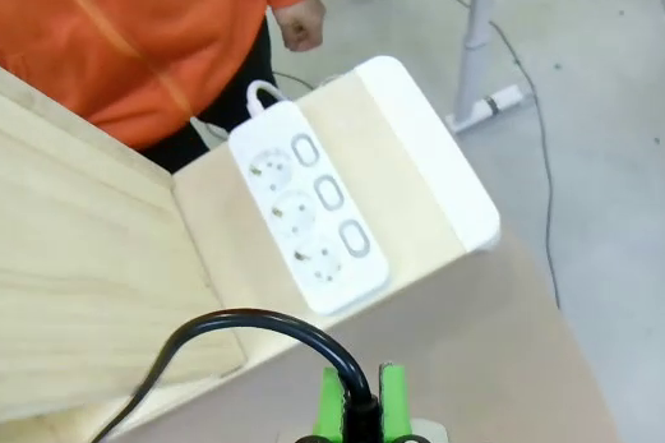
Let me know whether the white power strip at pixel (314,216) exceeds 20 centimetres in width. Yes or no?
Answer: No
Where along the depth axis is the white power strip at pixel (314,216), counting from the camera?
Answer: 357 millimetres
